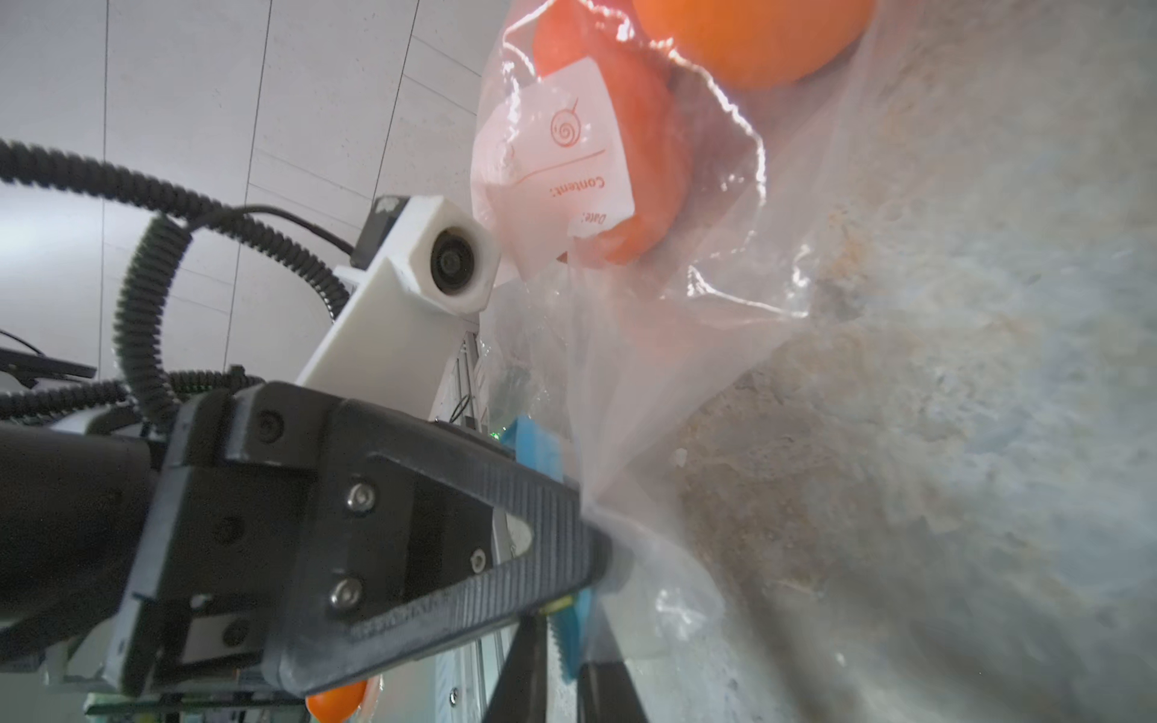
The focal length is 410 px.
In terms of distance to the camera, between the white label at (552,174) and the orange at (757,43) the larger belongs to the white label.
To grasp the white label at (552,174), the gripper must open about 2.2 in.
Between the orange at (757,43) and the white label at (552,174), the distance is 2.7 in.
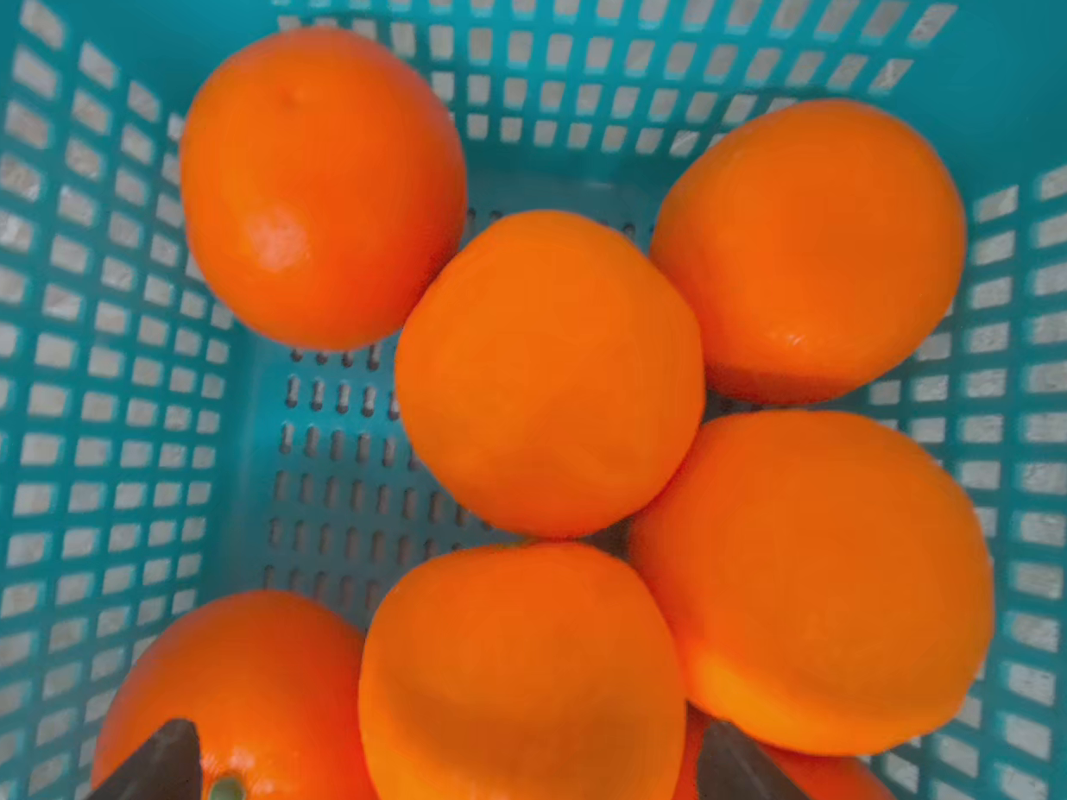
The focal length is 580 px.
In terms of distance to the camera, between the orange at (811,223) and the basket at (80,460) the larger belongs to the basket.
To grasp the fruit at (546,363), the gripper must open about 2.9 in.
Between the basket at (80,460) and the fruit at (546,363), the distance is 5.0 in.
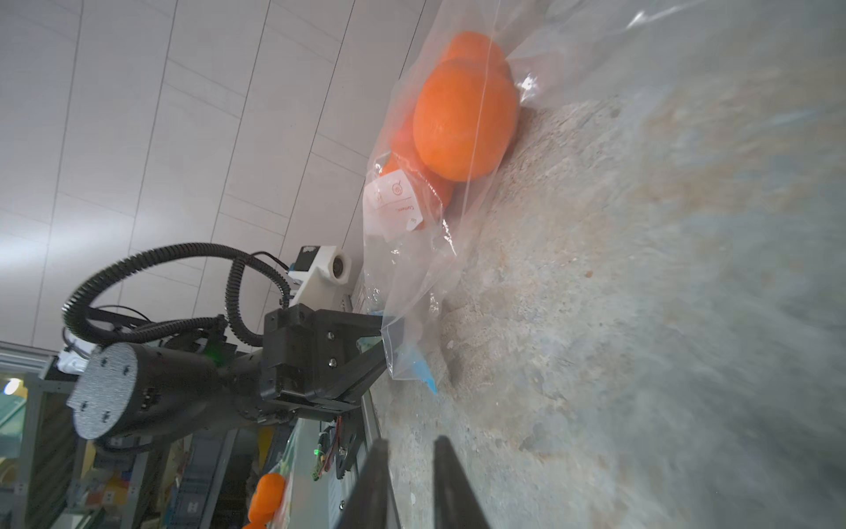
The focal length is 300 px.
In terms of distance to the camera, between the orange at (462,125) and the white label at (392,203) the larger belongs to the white label.
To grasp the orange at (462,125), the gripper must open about 3.0 in.
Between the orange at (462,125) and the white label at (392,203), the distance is 3.3 in.
